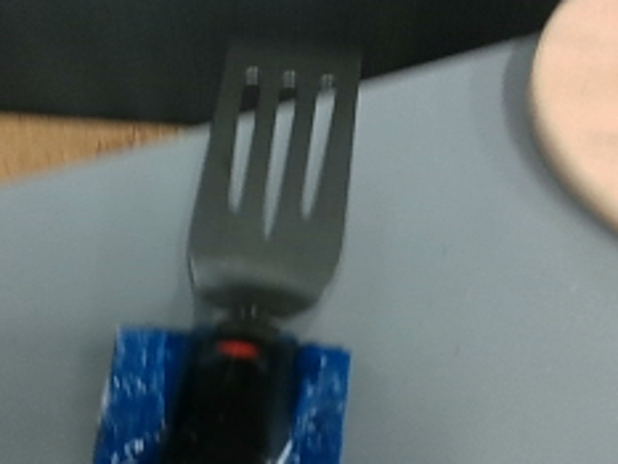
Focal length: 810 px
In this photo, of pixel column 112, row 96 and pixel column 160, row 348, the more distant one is pixel column 112, row 96.
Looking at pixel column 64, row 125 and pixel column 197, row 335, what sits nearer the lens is pixel column 197, row 335.
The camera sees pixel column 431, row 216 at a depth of 23.3 cm.
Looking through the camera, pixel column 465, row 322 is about 21.9 cm away.
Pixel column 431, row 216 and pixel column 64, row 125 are 35.6 cm apart.
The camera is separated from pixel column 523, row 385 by 21.3 cm.
